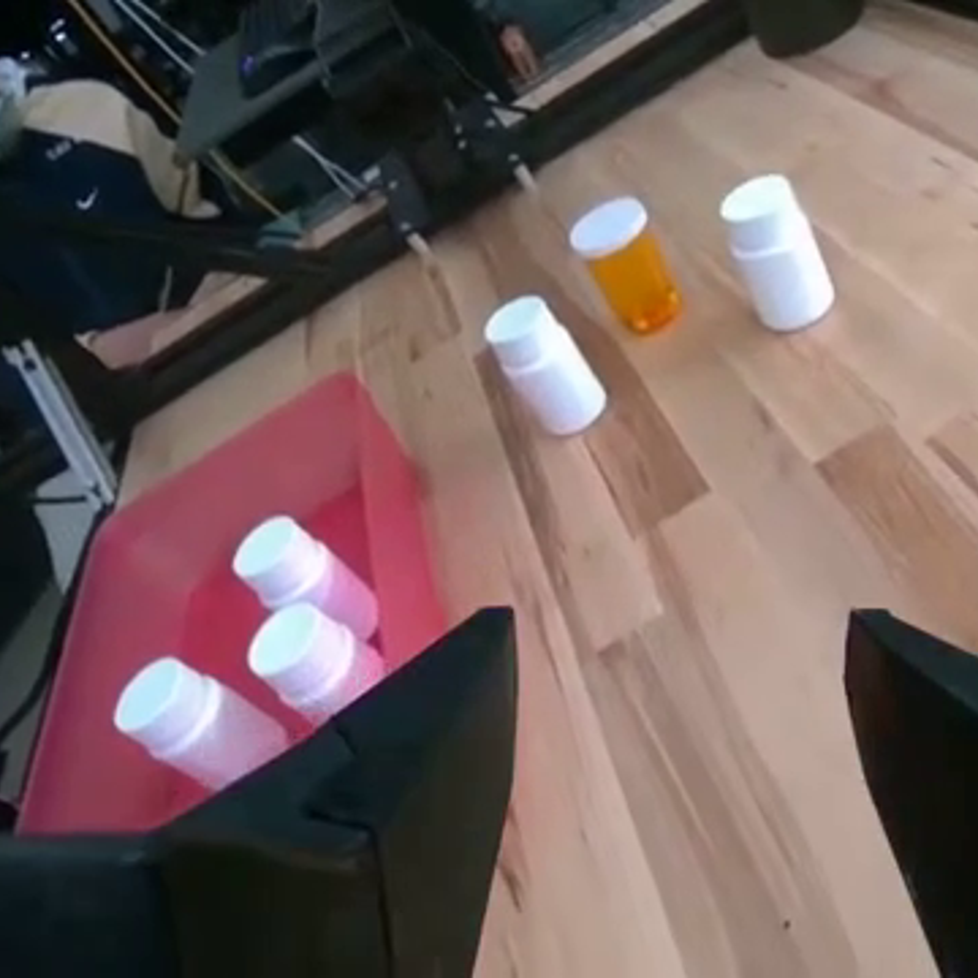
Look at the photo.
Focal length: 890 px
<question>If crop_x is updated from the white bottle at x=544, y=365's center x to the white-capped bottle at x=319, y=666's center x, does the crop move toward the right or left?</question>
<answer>left</answer>
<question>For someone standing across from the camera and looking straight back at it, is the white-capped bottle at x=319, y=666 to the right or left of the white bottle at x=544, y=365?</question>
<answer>right</answer>
